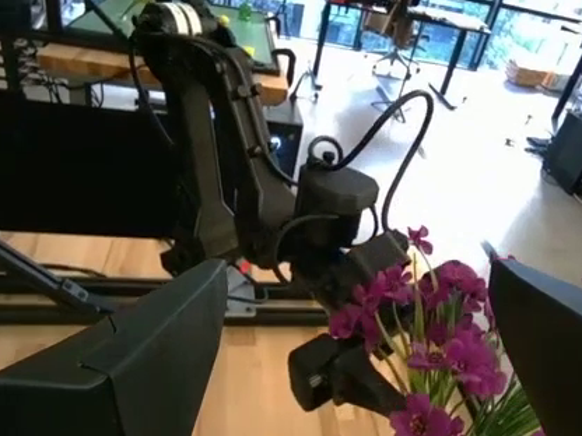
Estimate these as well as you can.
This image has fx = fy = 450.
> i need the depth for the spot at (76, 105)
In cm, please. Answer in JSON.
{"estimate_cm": 149.6}
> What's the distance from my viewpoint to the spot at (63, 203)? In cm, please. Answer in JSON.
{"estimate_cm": 164.4}
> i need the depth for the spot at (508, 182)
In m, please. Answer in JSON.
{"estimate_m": 3.150}
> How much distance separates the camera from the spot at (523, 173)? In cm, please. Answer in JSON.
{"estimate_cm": 333.1}
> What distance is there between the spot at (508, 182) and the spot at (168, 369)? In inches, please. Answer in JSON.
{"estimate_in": 136.6}
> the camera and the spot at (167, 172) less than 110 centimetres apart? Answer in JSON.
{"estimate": false}
